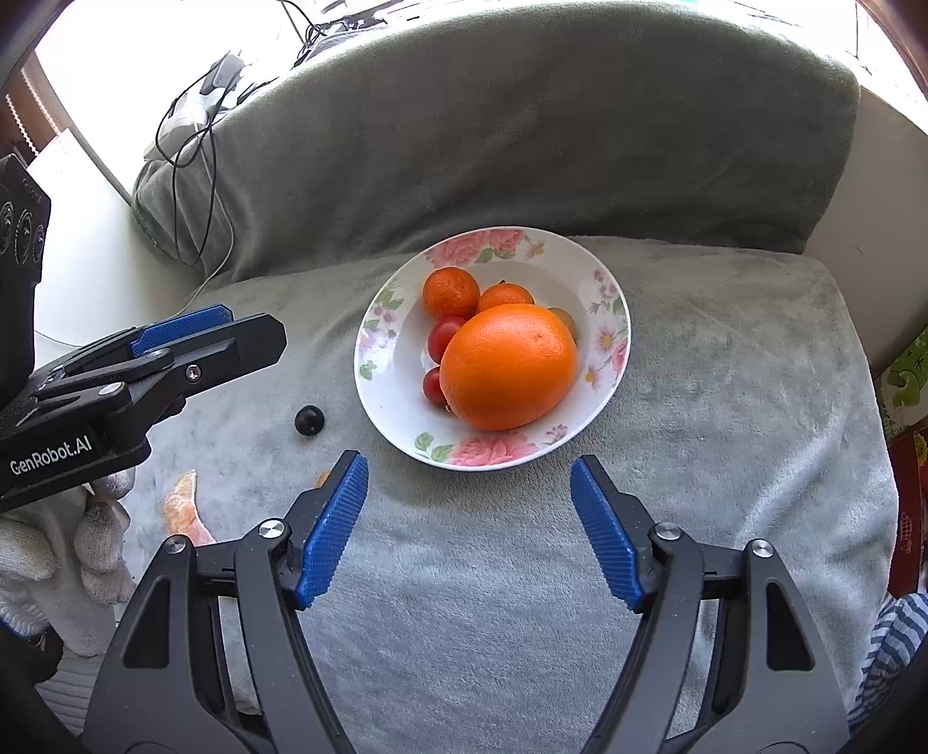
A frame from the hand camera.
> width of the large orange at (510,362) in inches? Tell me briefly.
The large orange at (510,362): about 3 inches.
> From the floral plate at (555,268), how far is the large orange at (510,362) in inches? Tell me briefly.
The distance is about 4 inches.
